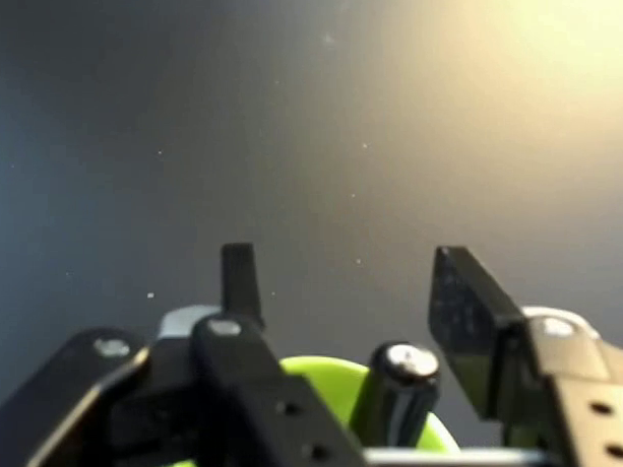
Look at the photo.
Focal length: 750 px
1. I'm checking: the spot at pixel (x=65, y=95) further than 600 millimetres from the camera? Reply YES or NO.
NO
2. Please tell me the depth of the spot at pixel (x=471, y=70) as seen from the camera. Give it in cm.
44.3 centimetres
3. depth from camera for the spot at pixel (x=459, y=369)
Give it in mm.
158 millimetres
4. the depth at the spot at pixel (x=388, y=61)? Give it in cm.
42.5 centimetres
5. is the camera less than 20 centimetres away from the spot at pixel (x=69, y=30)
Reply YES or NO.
NO
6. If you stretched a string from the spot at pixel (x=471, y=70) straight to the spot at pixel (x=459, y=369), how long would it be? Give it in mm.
316 millimetres
